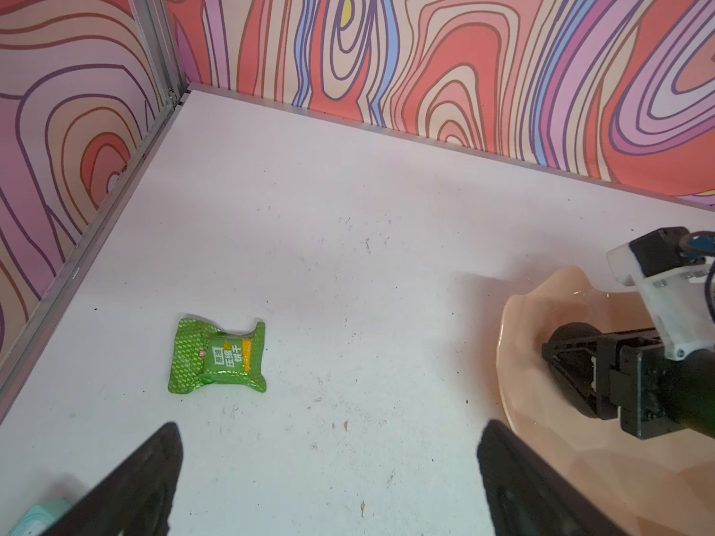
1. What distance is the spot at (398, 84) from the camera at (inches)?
Roughly 19.8in.
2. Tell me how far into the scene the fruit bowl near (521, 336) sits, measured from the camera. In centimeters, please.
Roughly 37.2cm.
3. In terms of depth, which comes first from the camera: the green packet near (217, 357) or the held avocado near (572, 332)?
The green packet.
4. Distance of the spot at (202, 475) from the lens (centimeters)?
Roughly 27.0cm.
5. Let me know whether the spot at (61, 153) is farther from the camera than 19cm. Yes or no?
Yes.
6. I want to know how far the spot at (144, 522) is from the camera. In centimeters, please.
Roughly 7.5cm.
